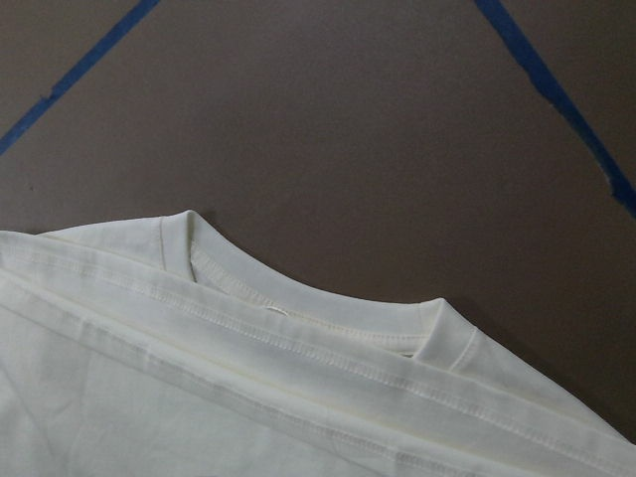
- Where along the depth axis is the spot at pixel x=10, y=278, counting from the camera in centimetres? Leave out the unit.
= 33.0
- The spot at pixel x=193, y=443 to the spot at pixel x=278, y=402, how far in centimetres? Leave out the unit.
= 6.6
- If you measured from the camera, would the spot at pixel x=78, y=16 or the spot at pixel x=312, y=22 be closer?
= spot at pixel x=312, y=22
